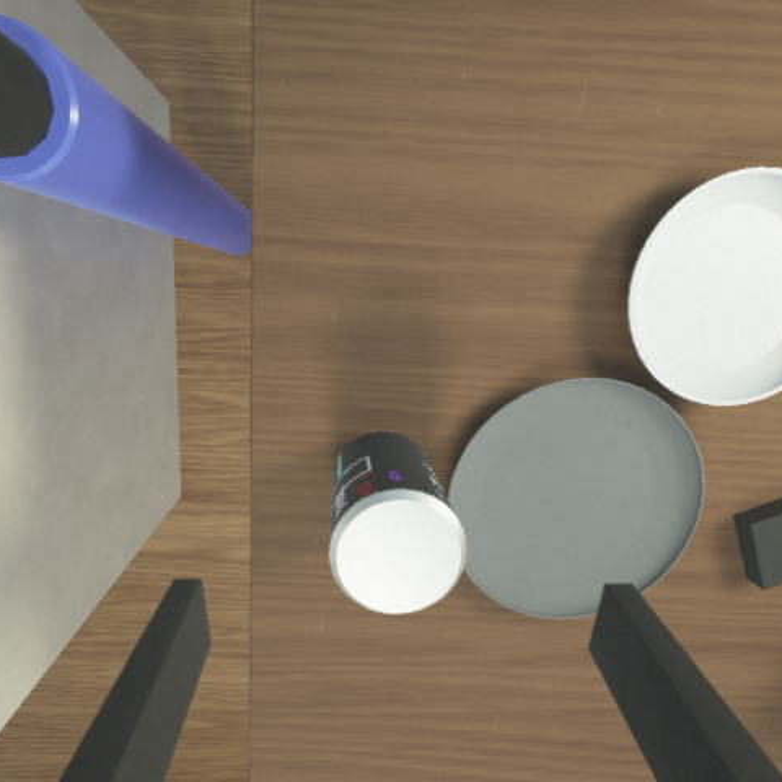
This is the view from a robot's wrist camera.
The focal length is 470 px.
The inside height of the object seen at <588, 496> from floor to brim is 0.5 inches.
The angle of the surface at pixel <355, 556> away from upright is 90°.
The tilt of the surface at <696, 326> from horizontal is 0°.
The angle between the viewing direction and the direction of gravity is 14°.
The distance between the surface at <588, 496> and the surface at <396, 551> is 7.7 inches.
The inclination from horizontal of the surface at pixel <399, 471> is 90°.
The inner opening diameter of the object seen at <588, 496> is 7.5 inches.
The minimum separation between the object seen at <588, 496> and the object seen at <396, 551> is 0.5 inches.
